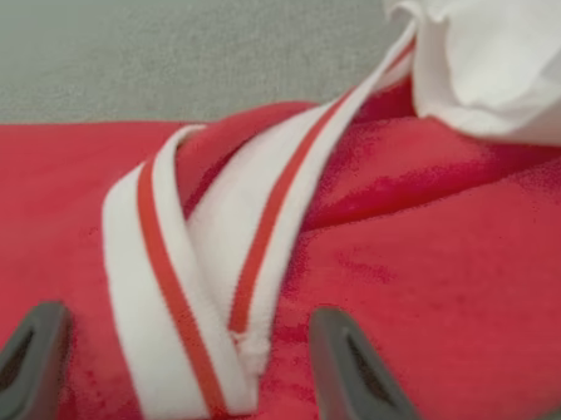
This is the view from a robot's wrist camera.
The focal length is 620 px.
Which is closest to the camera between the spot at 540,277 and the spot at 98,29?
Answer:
The spot at 540,277 is nearer the lens.
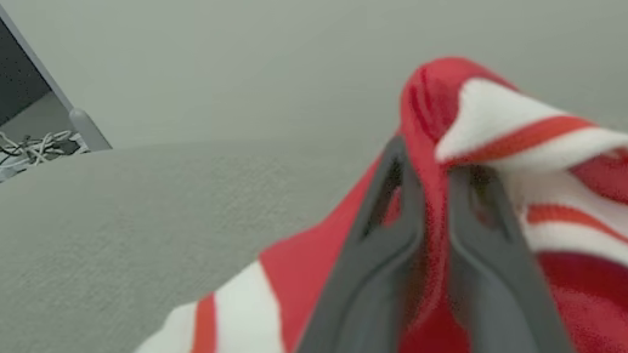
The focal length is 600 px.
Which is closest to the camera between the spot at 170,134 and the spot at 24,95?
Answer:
The spot at 170,134 is nearer the lens.
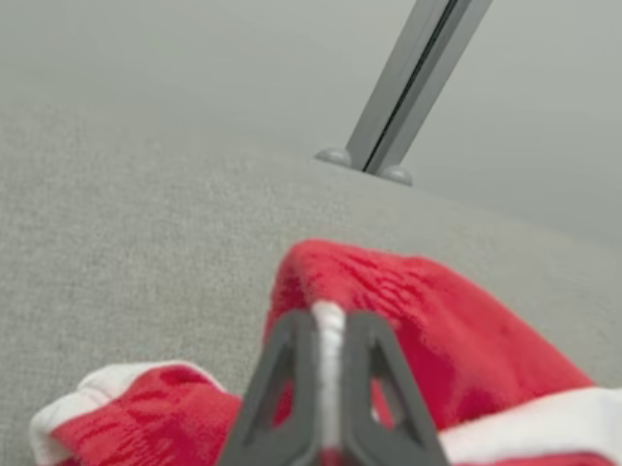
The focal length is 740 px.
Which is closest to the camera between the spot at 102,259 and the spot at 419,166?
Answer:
The spot at 102,259 is nearer the lens.
